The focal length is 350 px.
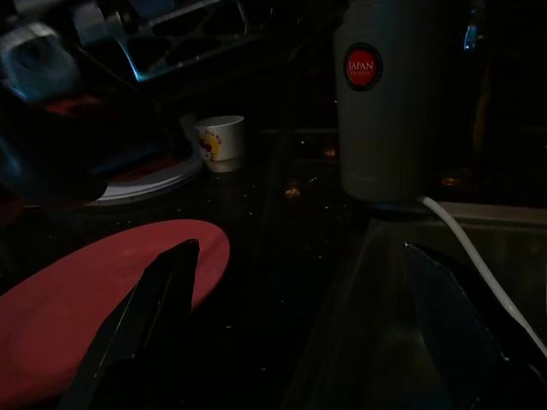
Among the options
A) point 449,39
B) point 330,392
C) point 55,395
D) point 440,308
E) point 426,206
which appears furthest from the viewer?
point 426,206

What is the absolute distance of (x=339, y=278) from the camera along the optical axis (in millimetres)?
329

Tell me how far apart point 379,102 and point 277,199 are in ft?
0.590

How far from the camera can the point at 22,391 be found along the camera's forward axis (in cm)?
20.0

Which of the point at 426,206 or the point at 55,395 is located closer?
the point at 55,395

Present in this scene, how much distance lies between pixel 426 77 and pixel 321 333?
11.25 inches

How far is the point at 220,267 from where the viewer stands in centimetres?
26.6

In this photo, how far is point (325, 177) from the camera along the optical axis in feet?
1.740

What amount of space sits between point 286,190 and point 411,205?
0.169 meters

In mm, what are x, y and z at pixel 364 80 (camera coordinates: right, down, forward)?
(99, -128, 379)

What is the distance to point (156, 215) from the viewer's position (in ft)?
1.549

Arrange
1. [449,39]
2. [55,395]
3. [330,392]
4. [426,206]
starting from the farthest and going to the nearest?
[426,206] > [449,39] > [330,392] > [55,395]

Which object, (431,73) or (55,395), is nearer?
(55,395)

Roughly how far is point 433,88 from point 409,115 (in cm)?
3.9

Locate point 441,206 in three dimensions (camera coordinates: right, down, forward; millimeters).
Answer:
(212, 12, 437)

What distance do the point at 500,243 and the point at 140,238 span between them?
419 millimetres

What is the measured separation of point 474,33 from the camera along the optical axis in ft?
1.265

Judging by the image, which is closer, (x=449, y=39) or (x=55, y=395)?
(x=55, y=395)

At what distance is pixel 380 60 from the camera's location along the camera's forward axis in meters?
0.362

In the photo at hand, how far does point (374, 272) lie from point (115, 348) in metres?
0.391

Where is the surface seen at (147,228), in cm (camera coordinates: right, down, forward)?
(-14.1, 3.5, 38.2)

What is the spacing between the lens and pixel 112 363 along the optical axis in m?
0.062

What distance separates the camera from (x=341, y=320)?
1.024ft
